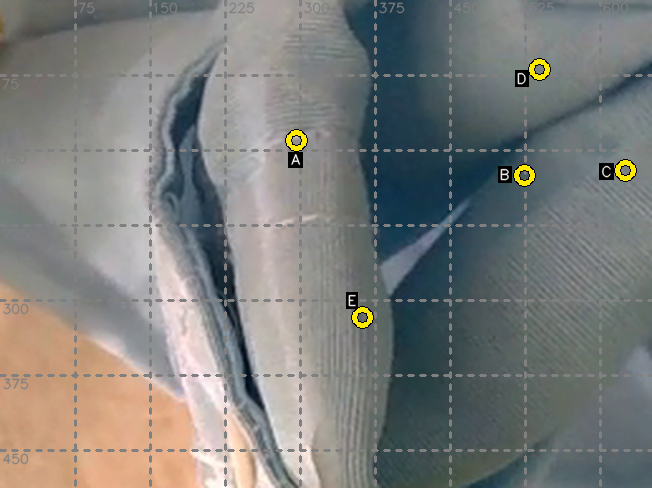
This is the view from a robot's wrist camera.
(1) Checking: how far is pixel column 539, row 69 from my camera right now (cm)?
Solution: 10.8
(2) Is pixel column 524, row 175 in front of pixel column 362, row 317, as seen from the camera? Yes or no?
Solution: no
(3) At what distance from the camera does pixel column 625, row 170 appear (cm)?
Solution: 10.4
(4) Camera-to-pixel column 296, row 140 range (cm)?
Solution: 9.4
